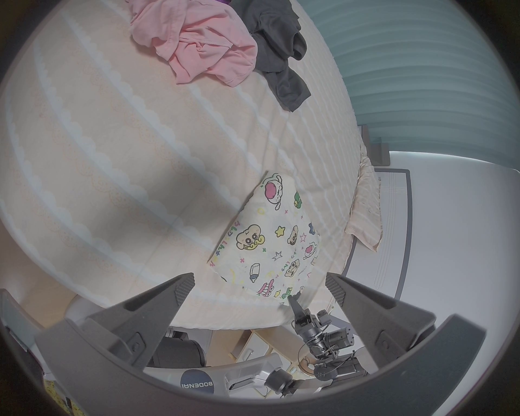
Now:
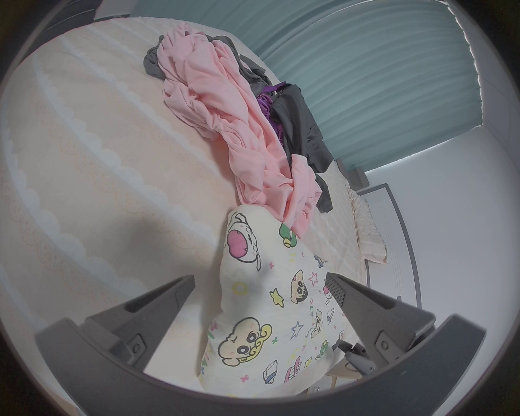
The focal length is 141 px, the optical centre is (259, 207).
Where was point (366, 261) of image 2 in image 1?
[353, 237]
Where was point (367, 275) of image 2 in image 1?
[350, 253]
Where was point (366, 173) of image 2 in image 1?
[390, 152]
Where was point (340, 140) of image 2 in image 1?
[371, 102]
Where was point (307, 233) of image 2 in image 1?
[226, 97]
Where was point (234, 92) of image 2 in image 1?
out of view
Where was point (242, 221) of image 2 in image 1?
moved
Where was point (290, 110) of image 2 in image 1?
out of view
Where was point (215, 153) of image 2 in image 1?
out of view
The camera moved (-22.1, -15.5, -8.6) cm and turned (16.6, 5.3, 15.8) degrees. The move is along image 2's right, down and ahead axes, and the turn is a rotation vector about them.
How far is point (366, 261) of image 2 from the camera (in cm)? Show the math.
Same point in image 1: (353, 237)
Lens distortion: too large to triangulate
Depth by eye ≈ 104.5 cm
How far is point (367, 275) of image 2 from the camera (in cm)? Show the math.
Same point in image 1: (350, 253)
Lens distortion: too large to triangulate
Depth by eye ≈ 98.1 cm
